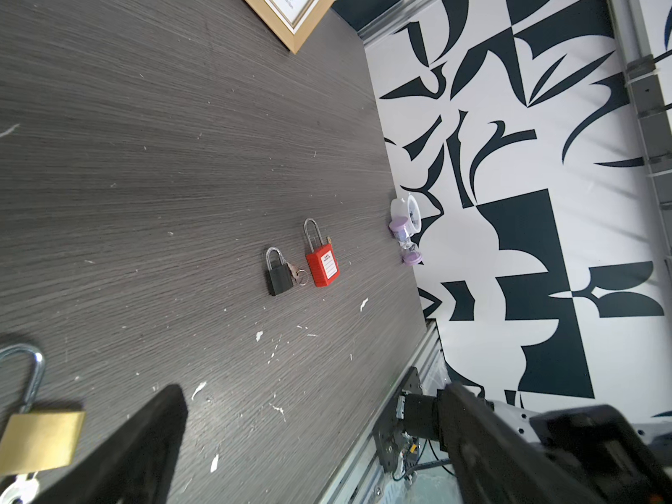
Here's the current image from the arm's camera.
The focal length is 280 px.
If a person nudged the brass padlock at (37,440) into line with the gripper, toward which side of the image would they nudge it?
right
Is the end effector positioned to the left of the key at (19,490)? Answer yes or no.
no
In the direction the gripper is pointing, would moving 20 mm leave the fingertips short of the brass padlock at (37,440)? Answer yes or no.
yes
